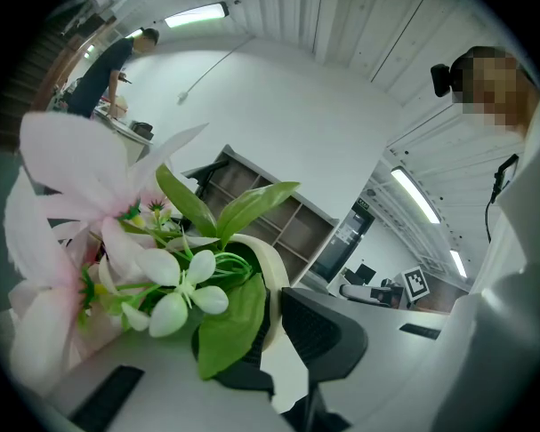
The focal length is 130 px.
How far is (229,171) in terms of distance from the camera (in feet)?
3.141

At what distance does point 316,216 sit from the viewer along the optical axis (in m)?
0.913

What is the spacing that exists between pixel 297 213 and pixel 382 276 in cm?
471.8

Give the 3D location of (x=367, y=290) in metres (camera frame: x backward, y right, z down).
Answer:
(-0.211, 0.197, 0.149)

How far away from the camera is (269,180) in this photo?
81.4 centimetres

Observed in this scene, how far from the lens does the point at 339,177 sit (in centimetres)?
92.7

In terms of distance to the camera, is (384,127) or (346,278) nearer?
(384,127)

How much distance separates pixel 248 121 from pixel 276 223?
34.51 inches

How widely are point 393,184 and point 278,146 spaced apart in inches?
95.35

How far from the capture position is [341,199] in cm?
92.6

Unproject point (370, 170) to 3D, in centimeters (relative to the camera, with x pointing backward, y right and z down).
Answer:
(-90.9, 81.1, -38.1)

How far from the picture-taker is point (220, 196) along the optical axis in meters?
0.966

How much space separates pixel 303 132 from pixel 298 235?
31.37 inches

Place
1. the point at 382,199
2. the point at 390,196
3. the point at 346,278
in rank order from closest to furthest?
the point at 390,196 → the point at 382,199 → the point at 346,278

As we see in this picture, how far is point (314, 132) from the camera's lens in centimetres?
94.3

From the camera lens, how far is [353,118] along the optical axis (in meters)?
0.910

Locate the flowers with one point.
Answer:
[106,252]

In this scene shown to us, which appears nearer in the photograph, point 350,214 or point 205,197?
point 205,197
